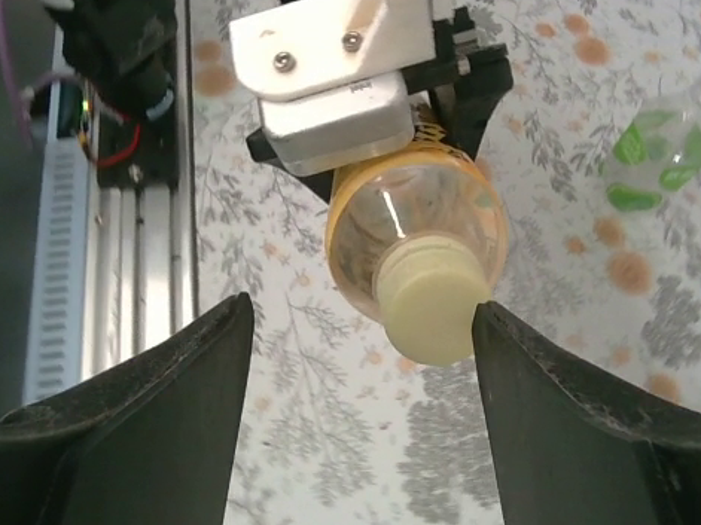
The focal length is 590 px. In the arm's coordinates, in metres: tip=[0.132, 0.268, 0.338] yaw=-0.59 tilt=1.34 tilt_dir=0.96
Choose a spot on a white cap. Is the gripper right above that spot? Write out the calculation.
White cap: at (430, 280)
Spot straight below the gripper: (337, 461)
Gap right in the image ≈ 0.017 m
Gap up in the image ≈ 0.008 m
Image right, in the arm's axes = (cos(yaw), sin(yaw)) = (cos(-0.59), sin(-0.59)) = (0.831, -0.556)
Image up, in the arm's axes = (-sin(yaw), cos(yaw)) = (0.556, 0.831)
Move = gap right × image right + gap up × image up = 0.017 × (0.831, -0.556) + 0.008 × (0.556, 0.831) = (0.019, -0.003) m
Goal = tip + move = (0.132, 0.268) + (0.019, -0.003) = (0.151, 0.265) m
Length of the move = √(0.019² + (-0.003)²) = 0.019 m
Lined up (within 0.02 m)? 0.019 < 0.02, so yes
